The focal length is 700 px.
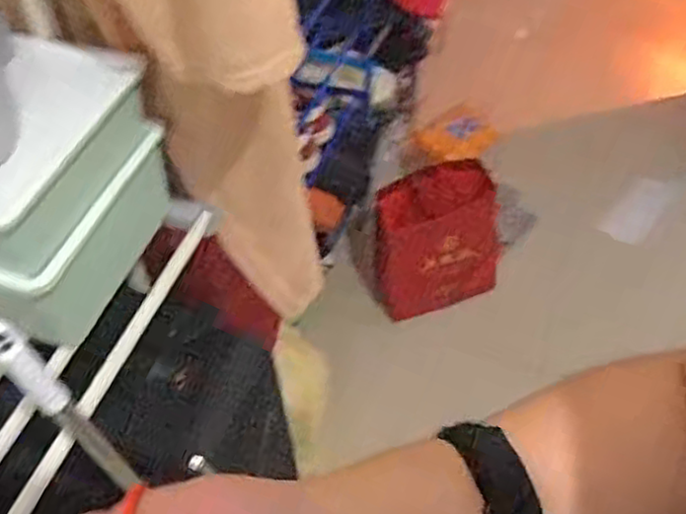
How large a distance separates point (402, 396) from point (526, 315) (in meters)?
0.549

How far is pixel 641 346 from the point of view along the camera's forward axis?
194.7cm

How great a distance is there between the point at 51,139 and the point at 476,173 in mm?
1294

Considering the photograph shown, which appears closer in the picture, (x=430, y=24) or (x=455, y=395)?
(x=455, y=395)

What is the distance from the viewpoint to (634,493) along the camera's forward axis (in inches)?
12.58

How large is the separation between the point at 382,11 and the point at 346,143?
0.368 m

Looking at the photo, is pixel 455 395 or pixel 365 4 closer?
pixel 455 395

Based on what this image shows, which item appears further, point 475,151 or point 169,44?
point 475,151

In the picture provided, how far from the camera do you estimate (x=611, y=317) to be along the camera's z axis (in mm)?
1972

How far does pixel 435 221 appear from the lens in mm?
1728

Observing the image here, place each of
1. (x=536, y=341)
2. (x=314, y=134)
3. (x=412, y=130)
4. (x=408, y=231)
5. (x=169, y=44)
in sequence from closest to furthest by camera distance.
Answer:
1. (x=169, y=44)
2. (x=314, y=134)
3. (x=408, y=231)
4. (x=536, y=341)
5. (x=412, y=130)

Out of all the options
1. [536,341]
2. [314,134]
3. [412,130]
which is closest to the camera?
[314,134]

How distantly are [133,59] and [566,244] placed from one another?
1.596 metres

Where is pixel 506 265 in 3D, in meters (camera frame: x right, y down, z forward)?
(0.464, 0.026, 2.037)

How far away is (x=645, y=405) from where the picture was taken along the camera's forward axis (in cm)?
34.1

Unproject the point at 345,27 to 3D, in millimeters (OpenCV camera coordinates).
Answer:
(5, -599, 1831)

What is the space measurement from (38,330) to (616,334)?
1.645 metres

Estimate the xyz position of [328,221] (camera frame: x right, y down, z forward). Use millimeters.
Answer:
(-37, -85, 1677)

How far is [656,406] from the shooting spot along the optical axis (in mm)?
340

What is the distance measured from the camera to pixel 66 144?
2.089 feet

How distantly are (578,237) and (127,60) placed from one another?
1.606m

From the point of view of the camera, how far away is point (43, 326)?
26.81 inches

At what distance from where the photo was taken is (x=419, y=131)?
2.143 meters
